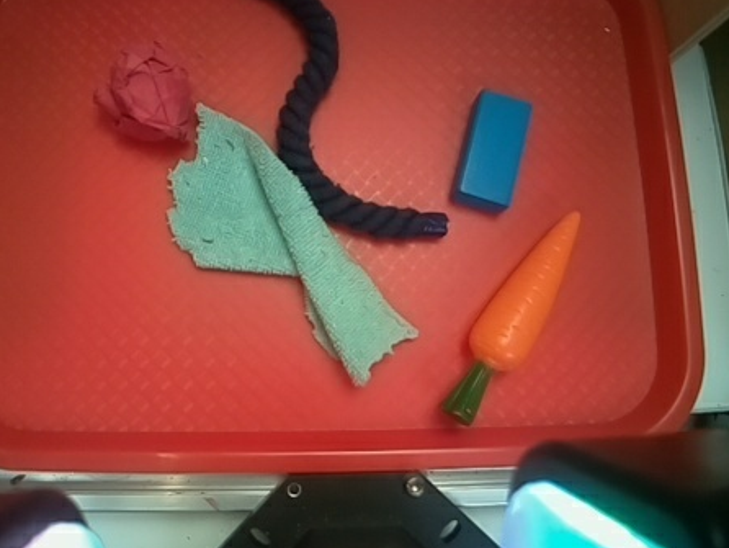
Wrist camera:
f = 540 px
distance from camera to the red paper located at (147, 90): 25.7 centimetres.
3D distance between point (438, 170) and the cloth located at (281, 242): 9.4 centimetres.
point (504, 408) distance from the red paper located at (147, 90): 24.1 centimetres.
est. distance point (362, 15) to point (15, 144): 20.6 centimetres.
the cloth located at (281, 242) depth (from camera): 27.7 centimetres.
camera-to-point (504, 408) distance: 28.3 centimetres.
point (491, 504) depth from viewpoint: 27.8 centimetres.
